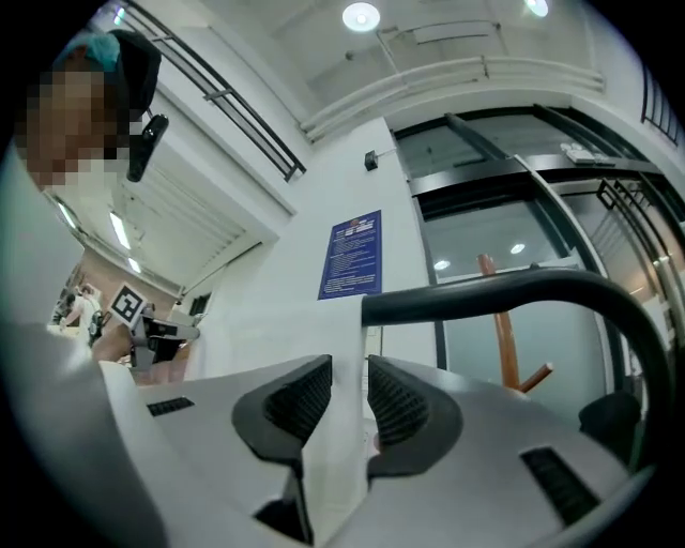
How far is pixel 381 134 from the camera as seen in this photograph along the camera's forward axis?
1.388 metres

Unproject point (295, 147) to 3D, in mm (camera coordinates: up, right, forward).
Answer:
(1993, -776, 2061)

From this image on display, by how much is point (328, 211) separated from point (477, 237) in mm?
1008

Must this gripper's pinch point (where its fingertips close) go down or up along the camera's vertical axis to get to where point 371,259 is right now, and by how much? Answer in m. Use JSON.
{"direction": "up", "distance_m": 0.120}

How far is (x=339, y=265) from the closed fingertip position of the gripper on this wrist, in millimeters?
633

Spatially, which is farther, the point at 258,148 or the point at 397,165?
the point at 258,148

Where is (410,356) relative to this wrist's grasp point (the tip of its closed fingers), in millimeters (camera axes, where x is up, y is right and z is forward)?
(-180, 191, 314)

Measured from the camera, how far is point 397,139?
2144mm

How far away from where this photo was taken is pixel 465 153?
1.303 metres

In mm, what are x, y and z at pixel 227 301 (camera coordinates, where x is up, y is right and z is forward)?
(-250, -1175, 1389)

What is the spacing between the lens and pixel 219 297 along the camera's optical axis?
63.28 inches

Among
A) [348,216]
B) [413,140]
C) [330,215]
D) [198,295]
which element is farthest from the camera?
[198,295]

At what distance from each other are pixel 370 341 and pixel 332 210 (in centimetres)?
85.7

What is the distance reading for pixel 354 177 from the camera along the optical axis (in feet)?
3.667

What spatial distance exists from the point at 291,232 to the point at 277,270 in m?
0.348

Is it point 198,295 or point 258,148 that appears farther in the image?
point 198,295

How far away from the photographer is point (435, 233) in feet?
3.409

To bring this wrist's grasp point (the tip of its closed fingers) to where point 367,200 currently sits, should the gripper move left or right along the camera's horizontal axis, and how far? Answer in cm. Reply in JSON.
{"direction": "right", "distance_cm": 13.0}

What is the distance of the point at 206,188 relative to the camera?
87.4 centimetres

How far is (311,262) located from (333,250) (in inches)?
5.81

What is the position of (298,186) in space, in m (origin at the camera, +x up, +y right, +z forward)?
(1.107, -0.595, 1.818)

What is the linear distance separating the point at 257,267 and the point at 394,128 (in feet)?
9.296

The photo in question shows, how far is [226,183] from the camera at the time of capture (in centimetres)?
92.4

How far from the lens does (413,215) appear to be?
669 millimetres

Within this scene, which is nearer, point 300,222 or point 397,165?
point 397,165

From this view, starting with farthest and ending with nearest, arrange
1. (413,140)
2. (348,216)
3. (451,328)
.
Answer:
(413,140) → (348,216) → (451,328)

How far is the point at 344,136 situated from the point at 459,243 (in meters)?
2.487
